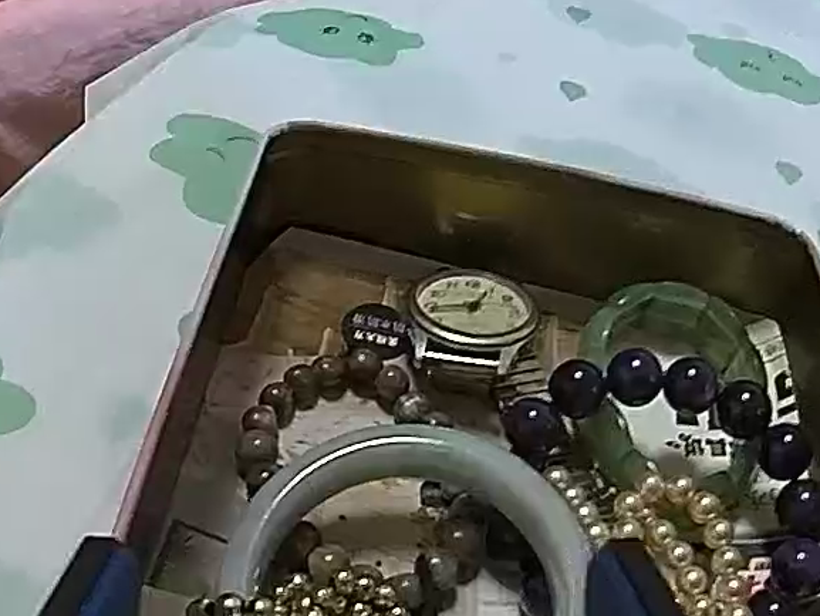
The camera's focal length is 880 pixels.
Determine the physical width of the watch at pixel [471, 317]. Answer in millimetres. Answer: I'd say 32 mm.
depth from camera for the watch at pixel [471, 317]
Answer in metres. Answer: The camera is 0.216 m from the watch at pixel [471, 317].
